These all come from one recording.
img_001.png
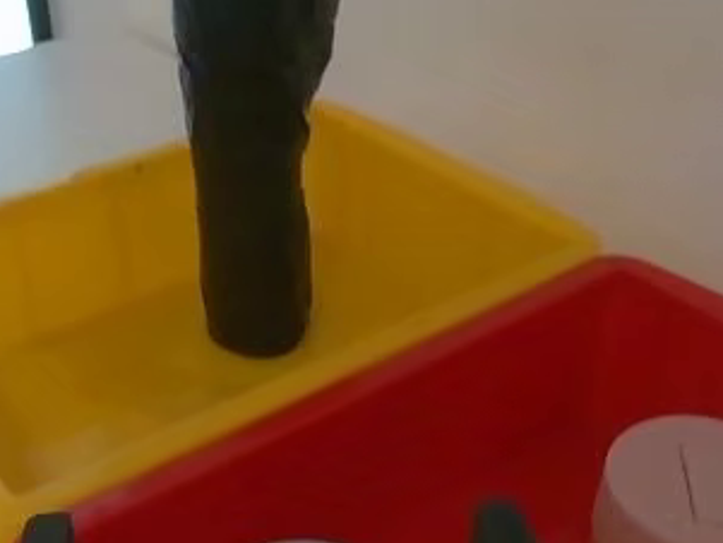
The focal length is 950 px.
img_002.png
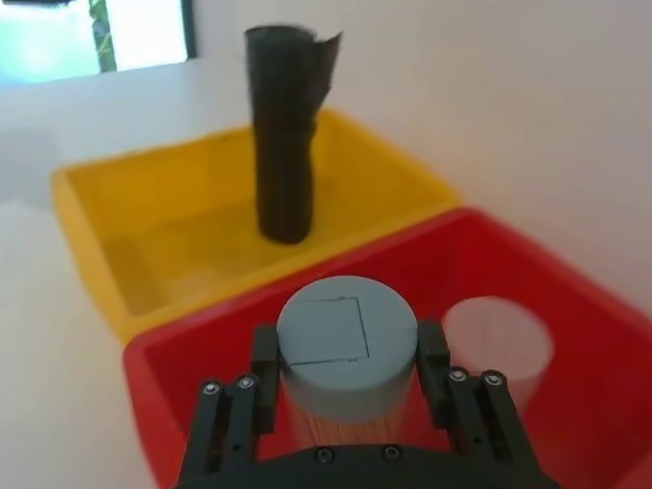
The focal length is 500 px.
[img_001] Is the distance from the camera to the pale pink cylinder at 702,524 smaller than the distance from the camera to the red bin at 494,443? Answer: Yes.
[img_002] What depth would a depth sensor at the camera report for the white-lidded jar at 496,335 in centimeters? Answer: About 23.8 cm.
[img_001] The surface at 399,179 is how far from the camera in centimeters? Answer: About 43.0 cm.
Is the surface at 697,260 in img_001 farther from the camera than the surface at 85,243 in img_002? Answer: Yes.
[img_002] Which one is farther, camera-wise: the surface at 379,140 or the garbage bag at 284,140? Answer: The surface at 379,140.
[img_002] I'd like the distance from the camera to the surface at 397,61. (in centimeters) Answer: About 46.4 cm.
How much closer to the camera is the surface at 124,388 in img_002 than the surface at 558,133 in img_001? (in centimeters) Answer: 16.1 cm.
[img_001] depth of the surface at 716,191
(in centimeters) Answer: About 41.1 cm.
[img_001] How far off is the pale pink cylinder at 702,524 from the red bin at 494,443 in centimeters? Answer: About 11.7 cm.
